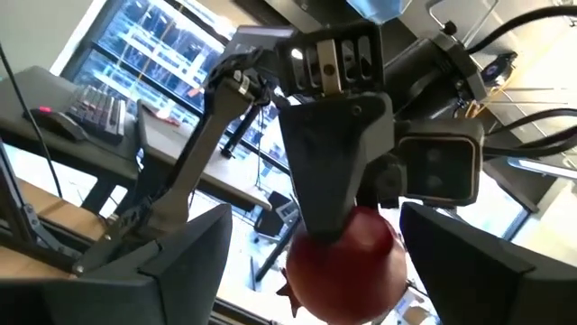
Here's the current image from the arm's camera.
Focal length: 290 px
whats the distance to the dark red round fruit from the gripper fingers
2.3 centimetres.
